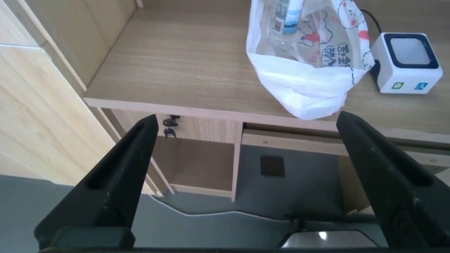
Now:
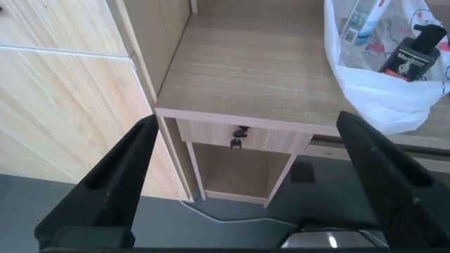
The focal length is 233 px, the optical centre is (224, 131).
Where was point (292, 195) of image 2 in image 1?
[261, 188]
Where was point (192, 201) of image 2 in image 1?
[161, 195]
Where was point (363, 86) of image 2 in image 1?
[274, 73]
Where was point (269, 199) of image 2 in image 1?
[233, 191]
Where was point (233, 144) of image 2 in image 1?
[166, 133]
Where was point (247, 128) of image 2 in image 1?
[178, 117]
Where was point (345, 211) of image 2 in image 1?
[312, 204]
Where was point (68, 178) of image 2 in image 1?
[34, 173]
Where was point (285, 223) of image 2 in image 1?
[256, 216]
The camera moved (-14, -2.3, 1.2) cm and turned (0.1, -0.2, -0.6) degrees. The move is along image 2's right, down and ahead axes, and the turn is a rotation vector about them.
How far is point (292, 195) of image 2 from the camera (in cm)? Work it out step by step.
In image 1: (261, 188)
Lens distortion: small
Corrected for the turn = (261, 188) rotated by (-0.1, 0.2, 0.6) degrees = (261, 189)
Parallax in x = 261 - 292 = -31 px
Pixels from centre = 261 - 224 = 37 px
Depth = (focal length · move right - pixels from centre · move ahead) / parallax = (233 · (-14) - 37 · 1.2) / (-31) = (-3262 - 44.4) / (-31) = -3306.4 / (-31) = 106.7 cm
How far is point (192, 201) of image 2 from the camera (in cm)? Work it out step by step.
In image 1: (161, 195)
Lens distortion: small
Corrected for the turn = (161, 195) rotated by (-0.1, 0.2, 0.6) degrees = (161, 195)
Parallax in x = 161 - 192 = -31 px
Pixels from centre = 161 - 224 = -63 px
Depth = (focal length · move right - pixels from centre · move ahead) / parallax = (233 · (-14) - (-63) · 1.2) / (-31) = (-3262 - (-75.6)) / (-31) = -3186.4 / (-31) = 102.8 cm
